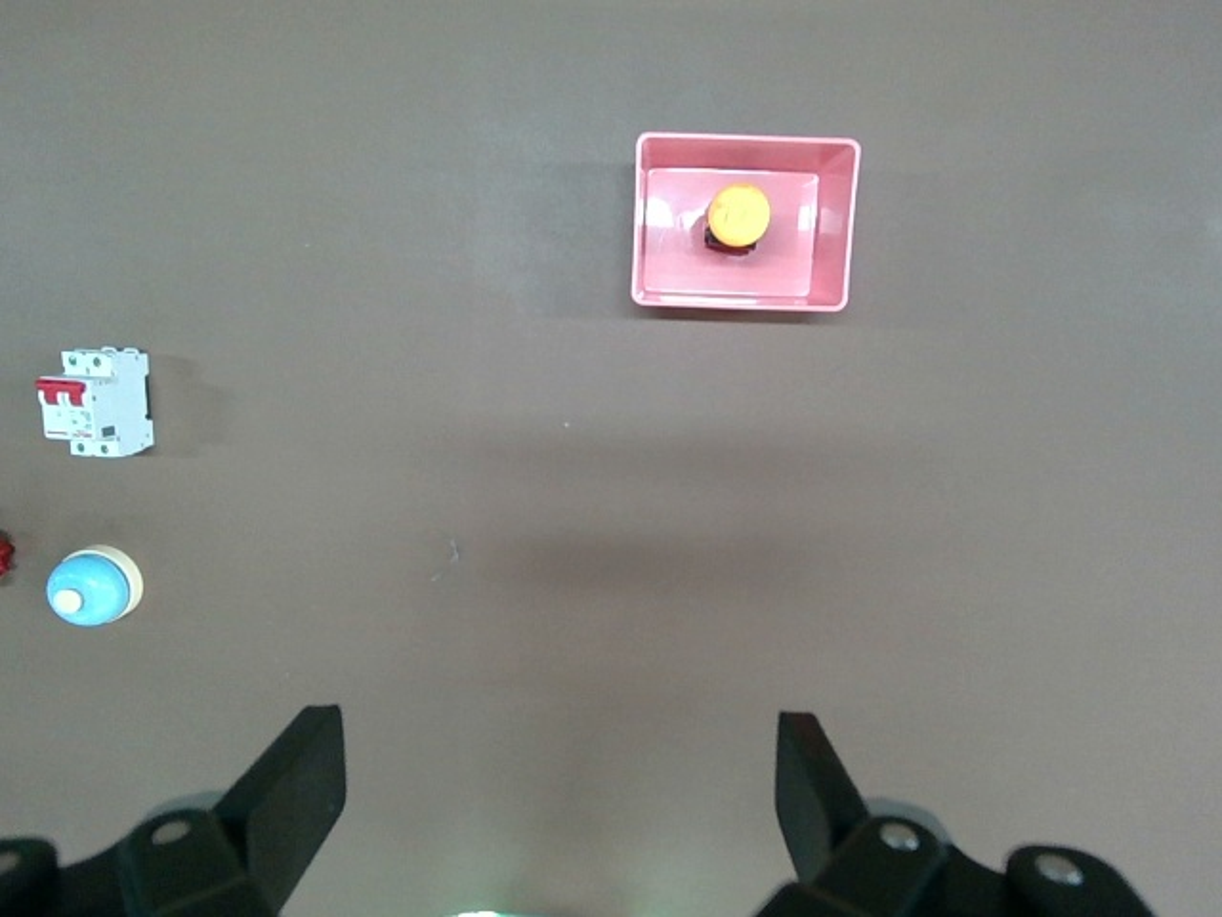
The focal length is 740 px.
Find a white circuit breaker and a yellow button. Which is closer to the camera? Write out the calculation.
White circuit breaker: at (96, 405), depth ≈ 51.9 cm
Yellow button: at (739, 211), depth ≈ 46.7 cm
Depths: 46.7 < 51.9
Closer: yellow button
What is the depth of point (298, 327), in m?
0.565
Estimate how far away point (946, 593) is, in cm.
60.3
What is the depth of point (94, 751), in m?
0.641
